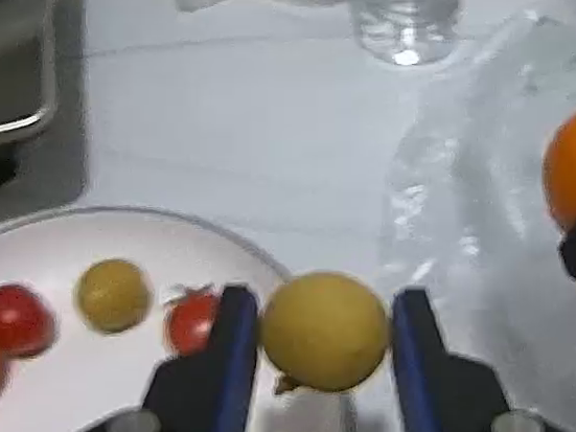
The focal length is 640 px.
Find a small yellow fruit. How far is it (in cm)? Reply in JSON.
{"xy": [321, 324], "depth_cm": 11.5}
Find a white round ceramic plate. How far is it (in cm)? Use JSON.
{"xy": [89, 377], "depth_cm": 20.7}
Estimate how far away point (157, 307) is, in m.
0.230
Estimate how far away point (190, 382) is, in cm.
9.0
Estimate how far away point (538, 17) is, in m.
0.322
